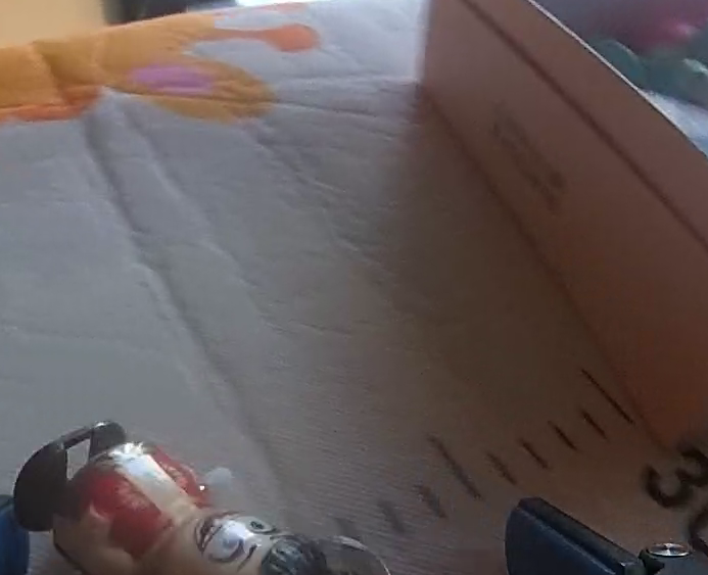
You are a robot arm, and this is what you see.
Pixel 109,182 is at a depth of 0.24 m.
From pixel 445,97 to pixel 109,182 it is 0.13 m.
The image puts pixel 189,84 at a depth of 0.28 m.
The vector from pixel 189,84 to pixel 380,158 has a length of 0.08 m.
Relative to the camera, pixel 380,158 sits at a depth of 0.26 m.
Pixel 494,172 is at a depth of 0.25 m.
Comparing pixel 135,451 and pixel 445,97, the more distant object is pixel 445,97.
